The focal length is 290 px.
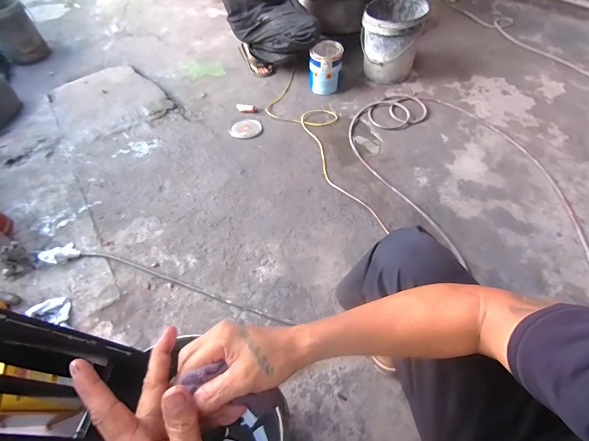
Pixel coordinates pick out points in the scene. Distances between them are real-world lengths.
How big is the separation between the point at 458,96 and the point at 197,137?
1.291 metres

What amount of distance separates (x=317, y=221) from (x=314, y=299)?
0.981 feet

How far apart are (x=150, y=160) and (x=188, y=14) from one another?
1515 millimetres

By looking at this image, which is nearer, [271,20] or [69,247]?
[69,247]

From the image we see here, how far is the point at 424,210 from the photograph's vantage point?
1104 mm

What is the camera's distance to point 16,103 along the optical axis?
1.539 meters

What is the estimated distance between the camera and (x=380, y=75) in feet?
4.864

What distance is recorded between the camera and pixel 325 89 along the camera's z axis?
1505 millimetres

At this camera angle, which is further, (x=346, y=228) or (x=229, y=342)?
(x=346, y=228)

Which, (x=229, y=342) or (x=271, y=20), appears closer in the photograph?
(x=229, y=342)

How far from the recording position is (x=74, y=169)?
125.6 centimetres

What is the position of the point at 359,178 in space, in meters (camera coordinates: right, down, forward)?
(0.271, -0.174, 1.210)

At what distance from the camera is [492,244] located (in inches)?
39.90

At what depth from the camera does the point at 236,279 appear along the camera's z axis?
0.956 m

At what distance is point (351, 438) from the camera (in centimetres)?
70.9

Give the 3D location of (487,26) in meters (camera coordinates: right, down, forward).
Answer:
(1.135, -1.137, 1.702)

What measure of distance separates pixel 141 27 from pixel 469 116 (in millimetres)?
2282

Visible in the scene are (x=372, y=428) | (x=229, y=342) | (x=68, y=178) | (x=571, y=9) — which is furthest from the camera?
(x=571, y=9)

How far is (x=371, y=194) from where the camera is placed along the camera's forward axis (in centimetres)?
115.8

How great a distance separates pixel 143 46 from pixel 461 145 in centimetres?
205.9

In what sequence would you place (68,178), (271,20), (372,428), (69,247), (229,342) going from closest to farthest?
1. (229,342)
2. (372,428)
3. (69,247)
4. (68,178)
5. (271,20)

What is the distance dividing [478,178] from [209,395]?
1.263 meters

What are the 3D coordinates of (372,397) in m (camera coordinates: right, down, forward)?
(0.202, 0.460, 0.755)
